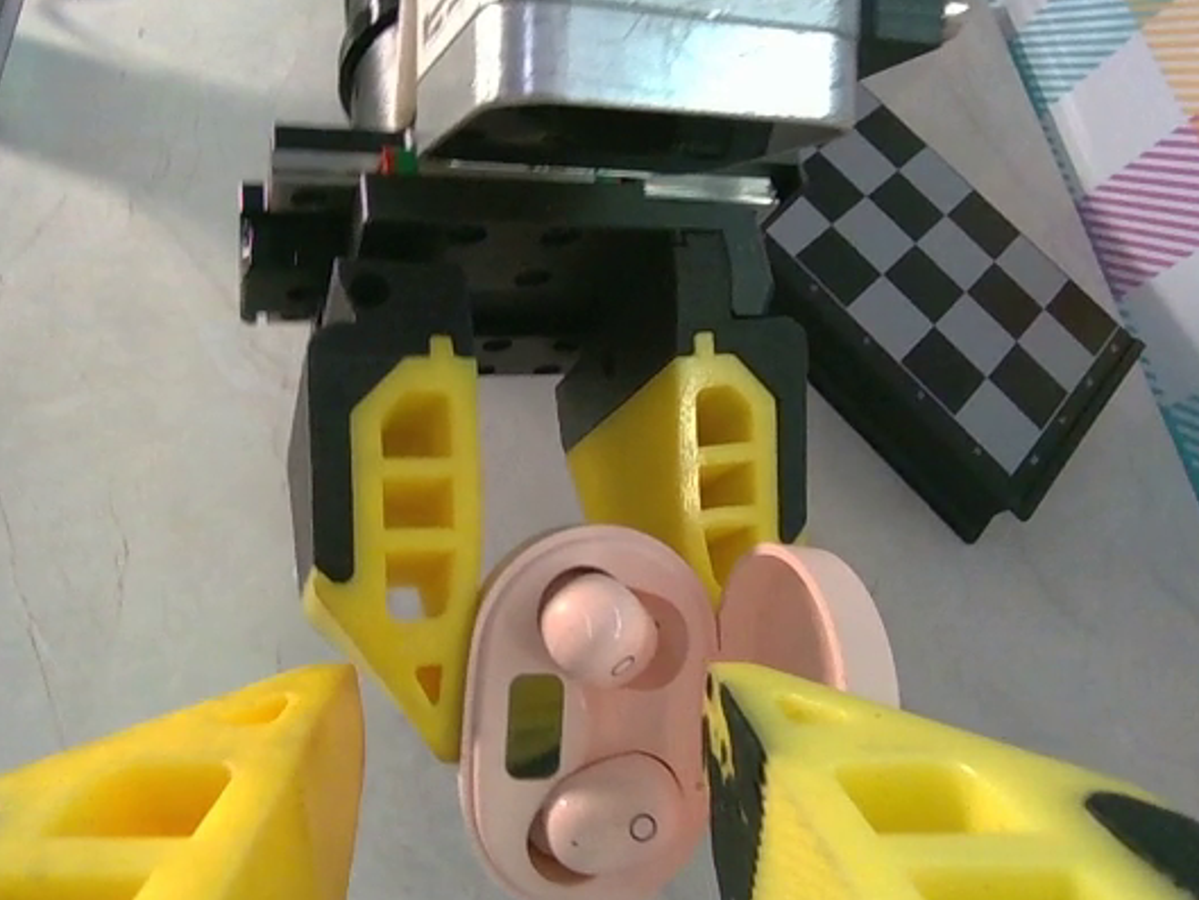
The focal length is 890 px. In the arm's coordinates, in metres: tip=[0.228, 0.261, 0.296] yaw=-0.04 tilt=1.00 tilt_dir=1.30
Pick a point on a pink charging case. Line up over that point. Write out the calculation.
Pink charging case: at (588, 737)
Where the gripper would land: (424, 759)
Offset right in the image: about 0.022 m
Offset up in the image: about 0.003 m
Image right, in the arm's axes = (cos(yaw), sin(yaw)) = (cos(-0.04), sin(-0.04)) = (0.999, -0.040)
Image up, in the arm's axes = (-sin(yaw), cos(yaw)) = (0.040, 0.999)
Move = offset right * image right + offset up * image up = 0.022 * (0.999, -0.040) + 0.003 * (0.040, 0.999) = (0.022, 0.002) m
Target = tip + move = (0.228, 0.261) + (0.022, 0.002) = (0.250, 0.263) m
Distance to move = sqrt(0.022^2 + 0.002^2) = 0.022 m
Lined up to begin with (within 0.02 m)? 0.022 >= 0.02, so no
